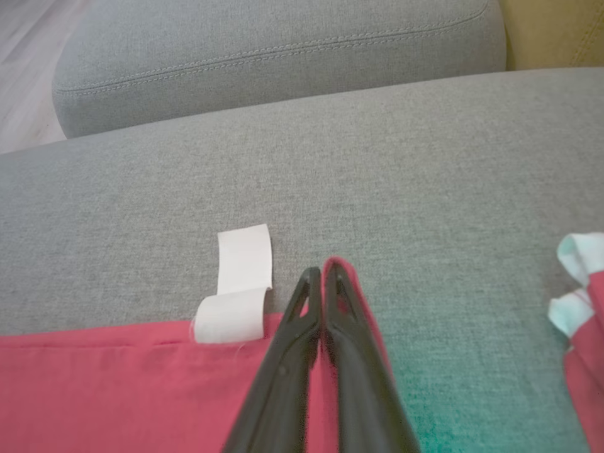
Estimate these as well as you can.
> How far away does the white tag at x=237, y=284 sit from the point where this was shot? No need to be exact.
It's 138 mm away.
> If I'm looking through this camera, how far away is the surface at x=360, y=171? No need to be exact.
The camera is 168 mm from the surface at x=360, y=171.
> When you look at this picture and think about how far things are from the camera, which would you say is nearer, the surface at x=433, y=382 or the surface at x=65, y=375?
Should be the surface at x=433, y=382.
> I'd like the distance from the camera to the surface at x=118, y=63. No need to be exact.
Somewhere near 355 mm.
> From where this photo was taken, how far away is the surface at x=234, y=224? No need to be exact.
That's 160 mm.
> the depth at the surface at x=524, y=386? No need to be exact.
It's about 97 mm away.
